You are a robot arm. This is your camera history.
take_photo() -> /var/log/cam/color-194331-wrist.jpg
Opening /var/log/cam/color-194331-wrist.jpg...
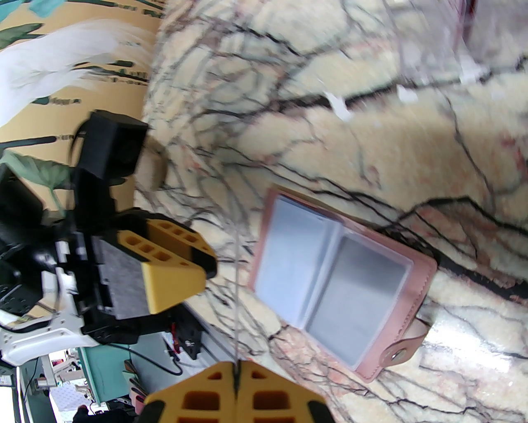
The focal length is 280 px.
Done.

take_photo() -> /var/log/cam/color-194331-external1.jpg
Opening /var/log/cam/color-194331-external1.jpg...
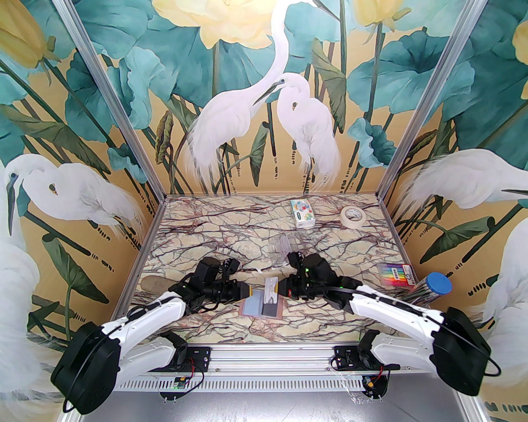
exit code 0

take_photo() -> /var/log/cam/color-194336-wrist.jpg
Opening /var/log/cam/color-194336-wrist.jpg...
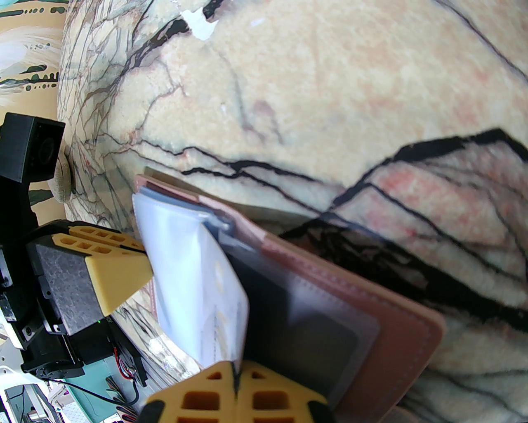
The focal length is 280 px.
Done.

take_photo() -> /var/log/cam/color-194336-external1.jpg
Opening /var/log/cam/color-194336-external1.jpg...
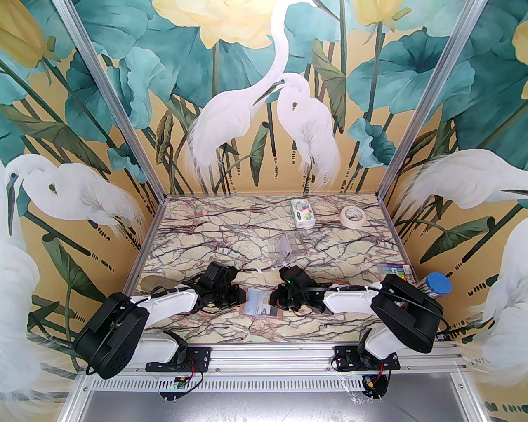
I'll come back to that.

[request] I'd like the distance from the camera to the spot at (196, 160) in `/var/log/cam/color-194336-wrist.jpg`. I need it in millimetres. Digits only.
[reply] 116
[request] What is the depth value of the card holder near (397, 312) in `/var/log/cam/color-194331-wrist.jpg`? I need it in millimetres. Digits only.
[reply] 146
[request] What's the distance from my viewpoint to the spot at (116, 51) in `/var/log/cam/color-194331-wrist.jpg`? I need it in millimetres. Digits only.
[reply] 543
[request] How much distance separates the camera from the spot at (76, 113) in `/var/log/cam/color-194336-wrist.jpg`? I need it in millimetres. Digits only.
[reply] 283
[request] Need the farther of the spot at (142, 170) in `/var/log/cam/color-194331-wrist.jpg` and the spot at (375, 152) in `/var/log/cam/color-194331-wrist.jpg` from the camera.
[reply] spot at (142, 170) in `/var/log/cam/color-194331-wrist.jpg`
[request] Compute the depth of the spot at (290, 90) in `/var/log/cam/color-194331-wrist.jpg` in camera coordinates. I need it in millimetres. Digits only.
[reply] 229
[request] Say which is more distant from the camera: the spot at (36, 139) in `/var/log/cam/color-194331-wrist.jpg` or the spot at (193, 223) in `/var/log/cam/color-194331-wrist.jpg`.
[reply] spot at (36, 139) in `/var/log/cam/color-194331-wrist.jpg`
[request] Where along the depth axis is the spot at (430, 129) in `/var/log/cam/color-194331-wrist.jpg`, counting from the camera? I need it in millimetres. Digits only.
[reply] 134
